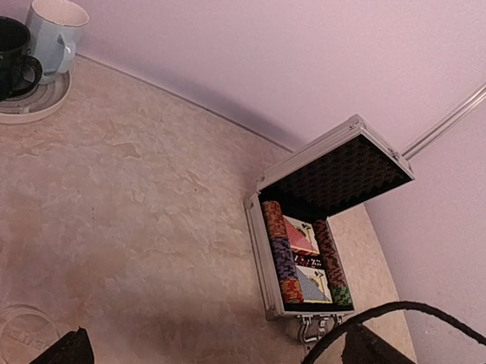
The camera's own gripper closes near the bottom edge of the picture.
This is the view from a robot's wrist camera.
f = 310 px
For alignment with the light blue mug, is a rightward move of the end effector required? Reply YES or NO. NO.
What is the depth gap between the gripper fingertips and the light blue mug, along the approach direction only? ~0.319 m.
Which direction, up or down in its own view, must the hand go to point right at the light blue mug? Up.
